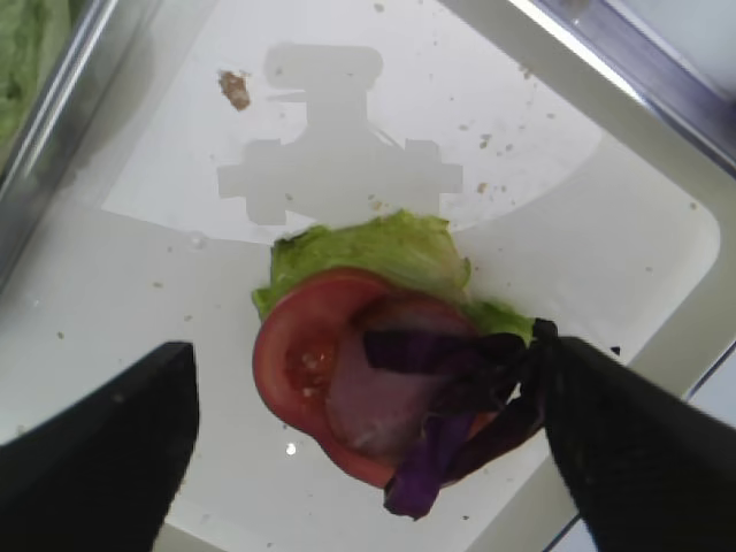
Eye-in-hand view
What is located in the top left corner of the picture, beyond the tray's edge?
It is a green leafy vegetable that resembles lettuce.
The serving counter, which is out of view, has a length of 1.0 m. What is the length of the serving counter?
1.0 m
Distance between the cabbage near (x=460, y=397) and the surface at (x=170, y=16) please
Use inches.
6.0
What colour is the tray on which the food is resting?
The tray is white or off-white.
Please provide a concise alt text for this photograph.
A robotic gripper is positioned over a pale tray holding sliced tomato, green leaf, a pink slice and dark purple strips.
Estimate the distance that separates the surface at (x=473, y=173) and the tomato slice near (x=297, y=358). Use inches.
3.6
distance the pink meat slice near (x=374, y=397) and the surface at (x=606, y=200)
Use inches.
4.4
